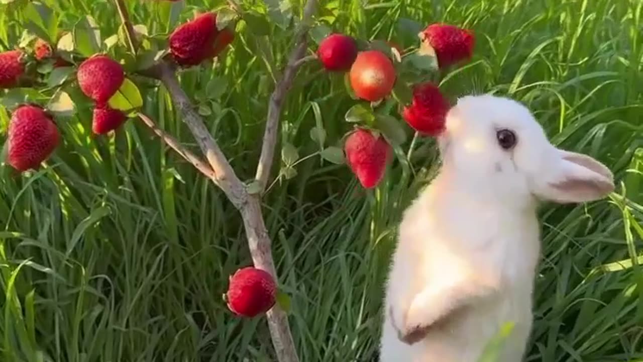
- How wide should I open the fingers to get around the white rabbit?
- 3.1 inches or so.
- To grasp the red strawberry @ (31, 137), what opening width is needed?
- My estimate is 1.1 inches.
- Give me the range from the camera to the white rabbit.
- Somewhere near 32.4 inches.
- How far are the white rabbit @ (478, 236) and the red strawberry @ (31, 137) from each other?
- Looks like 10.0 inches.
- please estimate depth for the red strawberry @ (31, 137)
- Roughly 31.1 inches from the viewpoint.
